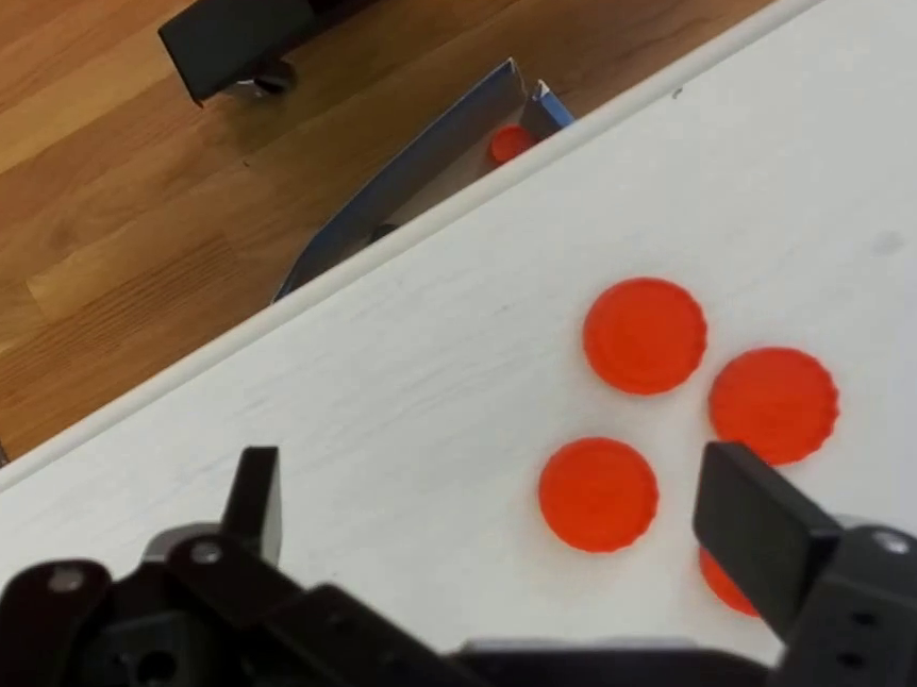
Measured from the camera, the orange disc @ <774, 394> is 8 inches away.
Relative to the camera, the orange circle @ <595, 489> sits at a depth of 8 inches.
